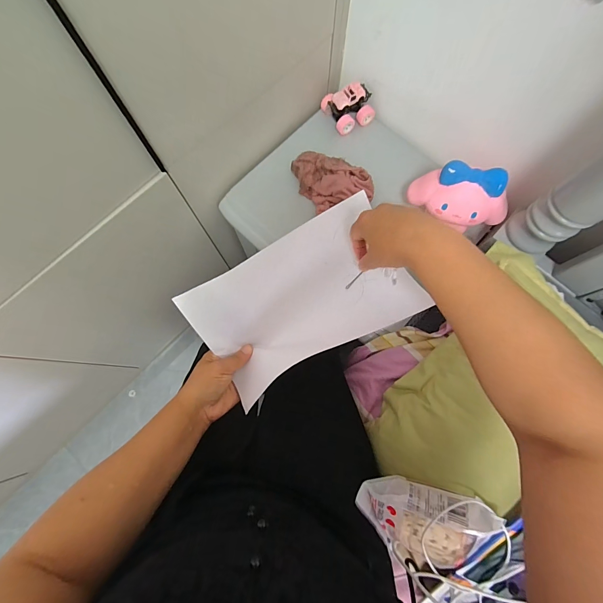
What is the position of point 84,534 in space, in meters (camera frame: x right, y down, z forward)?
(-0.212, 0.228, 0.309)

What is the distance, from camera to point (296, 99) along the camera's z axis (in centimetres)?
63.5

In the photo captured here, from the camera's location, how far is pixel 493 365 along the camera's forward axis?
25.4 centimetres

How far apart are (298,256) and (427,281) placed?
0.603ft

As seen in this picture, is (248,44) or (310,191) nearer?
(248,44)

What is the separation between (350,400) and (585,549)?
374mm

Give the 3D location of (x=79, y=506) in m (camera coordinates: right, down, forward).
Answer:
(-0.220, 0.203, 0.314)

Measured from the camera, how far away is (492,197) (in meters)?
0.531

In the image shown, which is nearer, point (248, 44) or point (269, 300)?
point (269, 300)

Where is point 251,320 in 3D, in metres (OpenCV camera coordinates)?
(-0.069, 0.026, 0.435)

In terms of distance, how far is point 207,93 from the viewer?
1.623ft

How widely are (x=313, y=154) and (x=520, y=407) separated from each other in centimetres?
57.5

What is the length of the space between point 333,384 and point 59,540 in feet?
1.269

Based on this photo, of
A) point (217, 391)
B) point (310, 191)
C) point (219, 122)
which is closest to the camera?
point (217, 391)

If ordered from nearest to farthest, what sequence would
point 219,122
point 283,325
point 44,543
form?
point 44,543 < point 283,325 < point 219,122

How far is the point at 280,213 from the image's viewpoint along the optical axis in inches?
26.24

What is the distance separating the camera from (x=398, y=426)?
474 mm

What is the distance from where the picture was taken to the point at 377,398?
535 millimetres

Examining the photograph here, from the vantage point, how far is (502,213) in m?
0.569

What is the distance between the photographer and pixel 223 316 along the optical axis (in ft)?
1.362

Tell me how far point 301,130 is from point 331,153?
0.083 m

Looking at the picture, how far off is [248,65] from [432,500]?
2.285 feet
